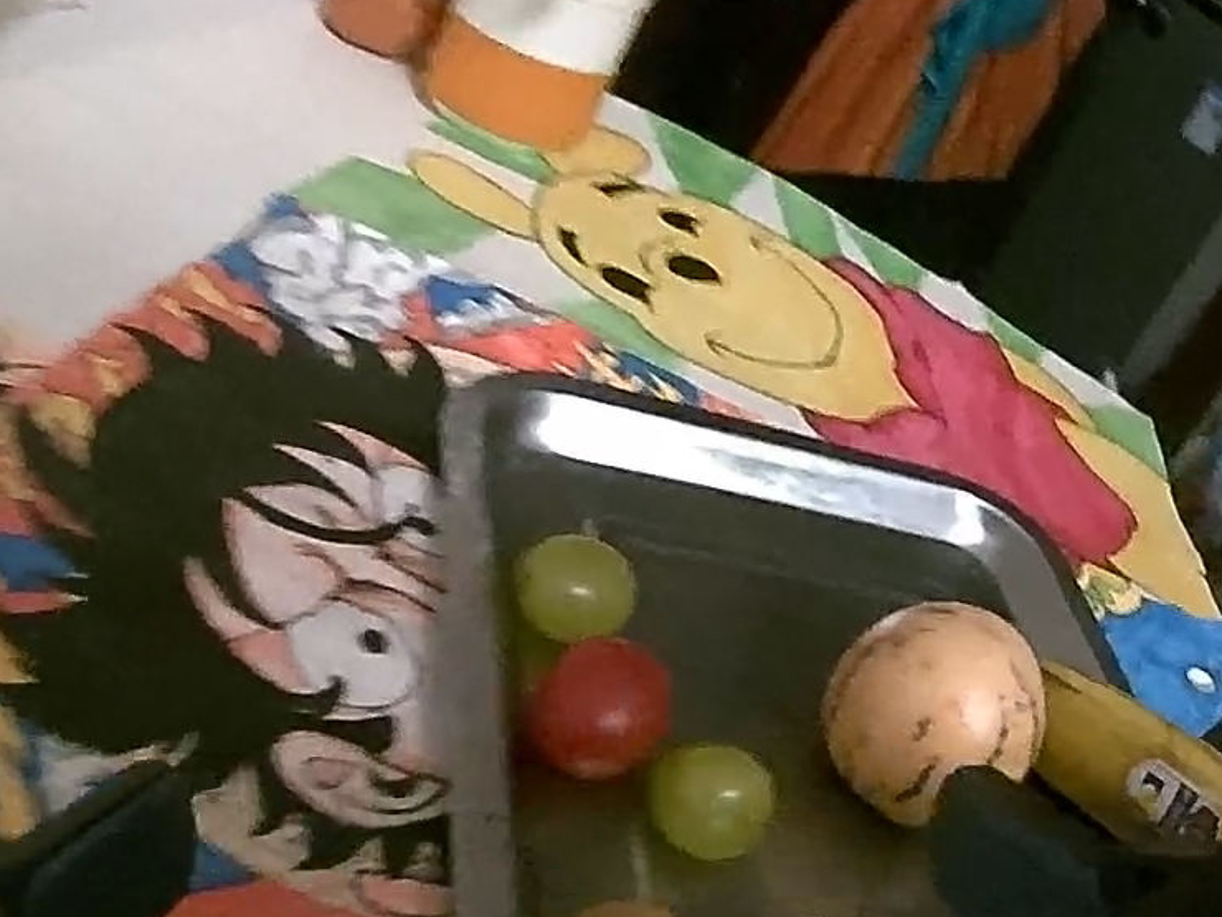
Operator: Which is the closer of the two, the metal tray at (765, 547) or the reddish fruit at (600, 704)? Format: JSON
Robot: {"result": "reddish fruit"}
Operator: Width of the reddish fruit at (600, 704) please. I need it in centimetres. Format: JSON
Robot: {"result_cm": 3.0}
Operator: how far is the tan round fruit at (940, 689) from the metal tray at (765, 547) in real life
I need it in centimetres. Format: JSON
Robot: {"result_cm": 9.7}
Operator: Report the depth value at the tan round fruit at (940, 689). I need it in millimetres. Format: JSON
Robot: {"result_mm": 262}
